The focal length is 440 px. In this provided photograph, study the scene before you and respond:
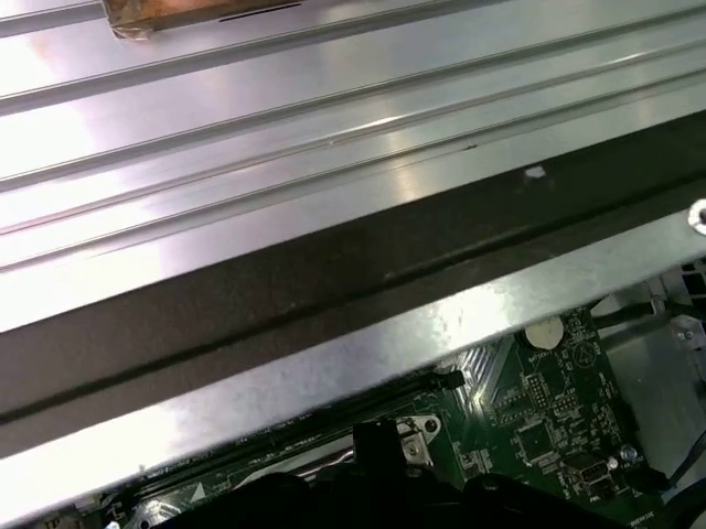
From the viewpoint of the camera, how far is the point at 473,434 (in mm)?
200

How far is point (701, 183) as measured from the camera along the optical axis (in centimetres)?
5.8

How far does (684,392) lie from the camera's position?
23.3cm

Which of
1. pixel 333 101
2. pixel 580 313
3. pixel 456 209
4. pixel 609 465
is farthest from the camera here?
pixel 333 101

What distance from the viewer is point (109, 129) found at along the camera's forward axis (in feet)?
0.710

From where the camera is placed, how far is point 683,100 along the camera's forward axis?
0.268m

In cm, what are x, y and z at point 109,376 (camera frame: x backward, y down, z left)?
(-4.4, 1.1, 2.4)

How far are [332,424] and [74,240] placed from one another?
15.0cm

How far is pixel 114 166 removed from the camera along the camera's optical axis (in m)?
0.215

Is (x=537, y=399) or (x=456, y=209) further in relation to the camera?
(x=537, y=399)

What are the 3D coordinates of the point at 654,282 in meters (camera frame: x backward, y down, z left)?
(-0.242, 0.008, -0.169)

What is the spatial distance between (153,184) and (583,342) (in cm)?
22.6

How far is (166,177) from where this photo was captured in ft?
0.717

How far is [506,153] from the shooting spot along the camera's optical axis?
24.8 centimetres

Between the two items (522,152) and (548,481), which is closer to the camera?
(548,481)

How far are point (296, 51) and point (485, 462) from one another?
229mm

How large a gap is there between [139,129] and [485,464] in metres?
0.233

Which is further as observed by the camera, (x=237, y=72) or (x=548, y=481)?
(x=237, y=72)

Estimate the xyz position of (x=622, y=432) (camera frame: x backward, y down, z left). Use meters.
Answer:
(-0.210, 0.079, -0.132)

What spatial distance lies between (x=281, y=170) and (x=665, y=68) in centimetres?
24.7

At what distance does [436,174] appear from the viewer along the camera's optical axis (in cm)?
24.0

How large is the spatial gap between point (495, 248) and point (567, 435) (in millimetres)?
194

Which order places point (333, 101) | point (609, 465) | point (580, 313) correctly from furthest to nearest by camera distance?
point (333, 101)
point (580, 313)
point (609, 465)
